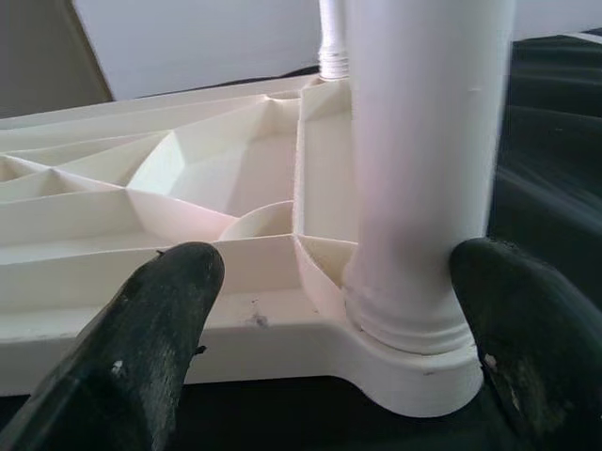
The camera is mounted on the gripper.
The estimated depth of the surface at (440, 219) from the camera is 92 millimetres.
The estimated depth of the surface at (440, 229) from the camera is 93 millimetres.
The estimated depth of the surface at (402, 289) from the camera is 103 millimetres.
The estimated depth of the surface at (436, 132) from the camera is 84 millimetres.
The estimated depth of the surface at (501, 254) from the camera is 81 millimetres.
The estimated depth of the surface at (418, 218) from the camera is 92 millimetres.
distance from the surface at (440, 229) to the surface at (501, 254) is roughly 16 millimetres
